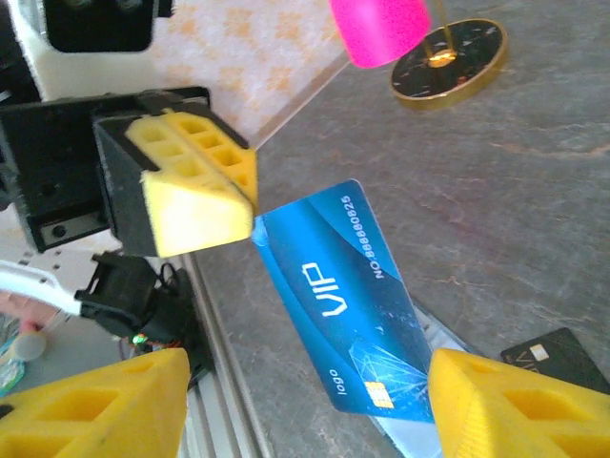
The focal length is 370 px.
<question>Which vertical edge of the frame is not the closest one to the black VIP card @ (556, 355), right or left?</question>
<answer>left</answer>
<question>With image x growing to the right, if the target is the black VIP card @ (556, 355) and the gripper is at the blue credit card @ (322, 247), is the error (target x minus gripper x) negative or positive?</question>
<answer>positive</answer>
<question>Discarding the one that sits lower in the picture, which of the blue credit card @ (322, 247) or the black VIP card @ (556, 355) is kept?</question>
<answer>the blue credit card</answer>
